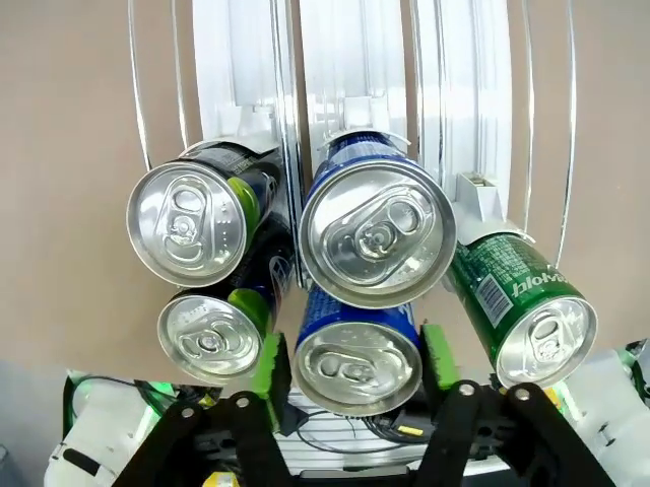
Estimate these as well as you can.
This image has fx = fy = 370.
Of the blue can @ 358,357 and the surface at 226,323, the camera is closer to the blue can @ 358,357.
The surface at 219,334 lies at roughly 15.7 cm from the camera.
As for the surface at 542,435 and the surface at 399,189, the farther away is the surface at 399,189.
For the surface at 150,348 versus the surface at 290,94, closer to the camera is the surface at 290,94.
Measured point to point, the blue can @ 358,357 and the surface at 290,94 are 17.1 cm apart.
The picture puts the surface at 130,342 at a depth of 32.4 cm.
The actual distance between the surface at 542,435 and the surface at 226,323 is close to 12.8 cm.
